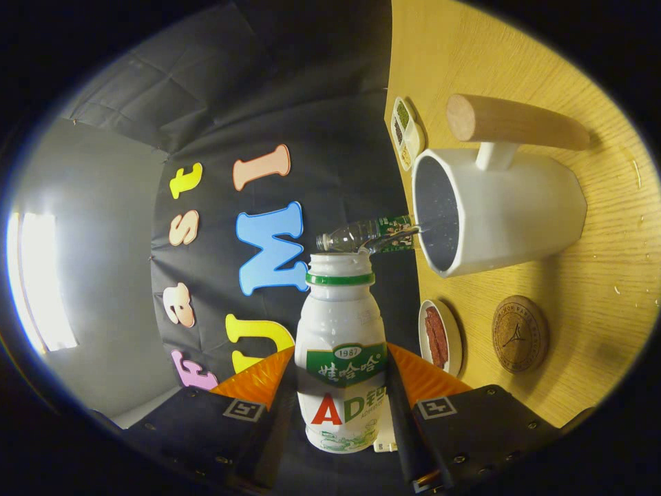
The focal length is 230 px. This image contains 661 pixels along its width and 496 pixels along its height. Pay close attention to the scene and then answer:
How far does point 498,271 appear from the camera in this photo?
0.588 ft

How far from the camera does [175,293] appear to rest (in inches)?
37.86

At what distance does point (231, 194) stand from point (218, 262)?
1.193 ft

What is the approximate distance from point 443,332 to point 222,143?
128.4cm

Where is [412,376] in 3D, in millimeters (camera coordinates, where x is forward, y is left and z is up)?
(89, -39, -72)

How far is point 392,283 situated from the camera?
73.4 cm

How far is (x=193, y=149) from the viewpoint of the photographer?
1006 millimetres

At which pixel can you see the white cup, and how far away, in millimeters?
[503, 207], 72 millimeters

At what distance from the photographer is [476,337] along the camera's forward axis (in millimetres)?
222

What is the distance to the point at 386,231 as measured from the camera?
32.3 cm

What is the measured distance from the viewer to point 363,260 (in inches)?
4.48

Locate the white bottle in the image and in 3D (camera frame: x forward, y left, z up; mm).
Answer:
[339, 351], at (98, -4, -57)

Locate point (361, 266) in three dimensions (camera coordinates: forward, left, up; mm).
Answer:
(112, -15, -10)

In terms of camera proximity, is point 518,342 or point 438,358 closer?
point 518,342

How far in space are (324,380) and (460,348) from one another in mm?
255

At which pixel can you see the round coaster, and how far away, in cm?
[519, 334], 12.9 cm

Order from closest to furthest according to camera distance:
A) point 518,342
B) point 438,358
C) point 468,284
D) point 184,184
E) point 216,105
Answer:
point 518,342 → point 468,284 → point 438,358 → point 216,105 → point 184,184

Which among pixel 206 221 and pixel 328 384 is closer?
pixel 328 384

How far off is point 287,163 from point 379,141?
1.340ft

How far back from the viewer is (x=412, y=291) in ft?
2.341

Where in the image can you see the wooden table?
[613, 262]
